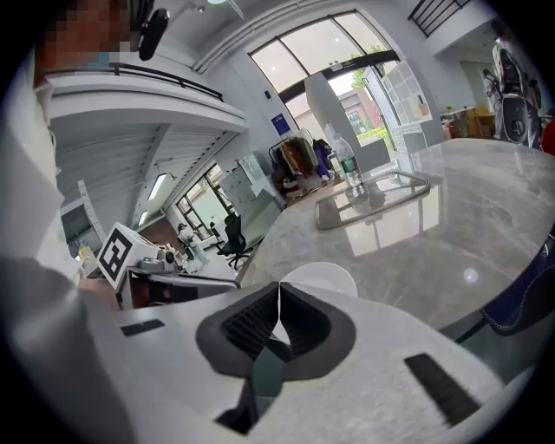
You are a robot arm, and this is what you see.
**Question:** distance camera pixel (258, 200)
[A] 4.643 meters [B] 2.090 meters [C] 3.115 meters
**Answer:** C

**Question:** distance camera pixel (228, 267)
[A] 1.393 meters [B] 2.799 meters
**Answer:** B

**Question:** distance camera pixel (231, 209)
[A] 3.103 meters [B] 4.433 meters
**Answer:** B

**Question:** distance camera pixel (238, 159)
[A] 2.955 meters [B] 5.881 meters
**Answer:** A

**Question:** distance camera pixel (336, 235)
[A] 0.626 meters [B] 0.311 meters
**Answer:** B

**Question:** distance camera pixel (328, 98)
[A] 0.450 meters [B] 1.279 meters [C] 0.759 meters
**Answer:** B

